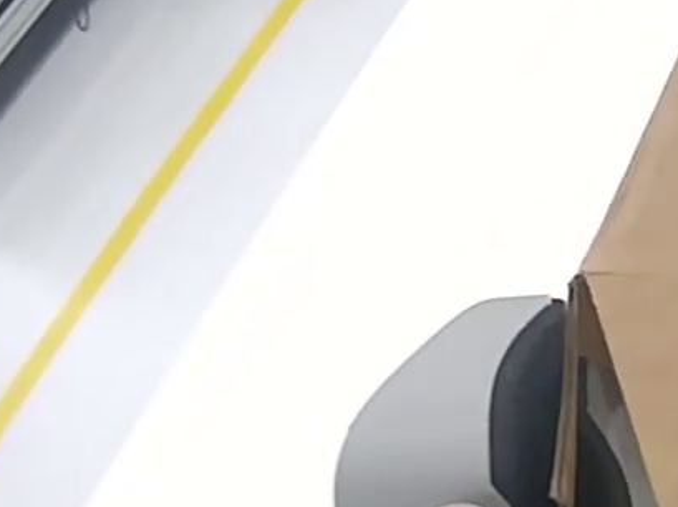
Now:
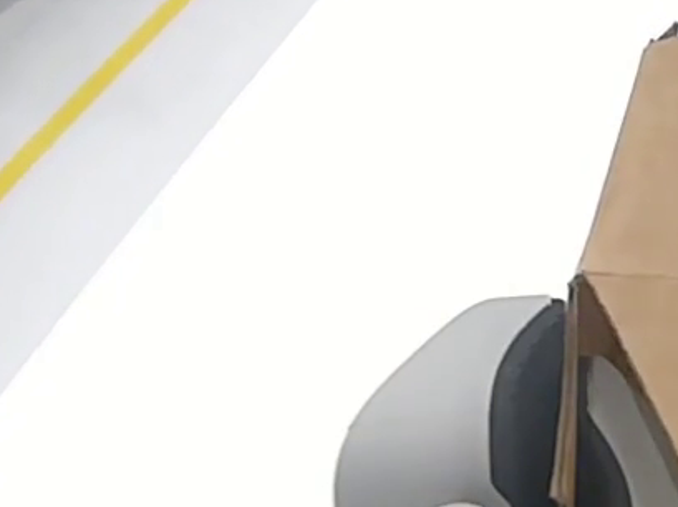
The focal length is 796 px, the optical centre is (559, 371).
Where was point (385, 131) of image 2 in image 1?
out of view
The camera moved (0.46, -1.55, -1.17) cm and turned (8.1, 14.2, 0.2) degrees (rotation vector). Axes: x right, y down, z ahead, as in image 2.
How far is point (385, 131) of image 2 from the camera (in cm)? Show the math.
Same point in image 1: out of view, so can't triangulate
Estimated depth: about 50.1 cm
